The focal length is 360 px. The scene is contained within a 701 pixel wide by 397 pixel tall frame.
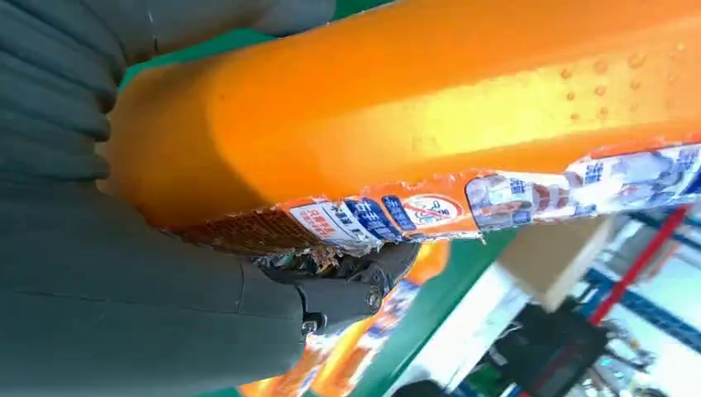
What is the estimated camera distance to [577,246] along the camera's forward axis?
0.671 metres

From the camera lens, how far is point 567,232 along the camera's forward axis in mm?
686

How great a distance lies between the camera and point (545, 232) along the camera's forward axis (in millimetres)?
706

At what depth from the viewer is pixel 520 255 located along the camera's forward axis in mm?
718
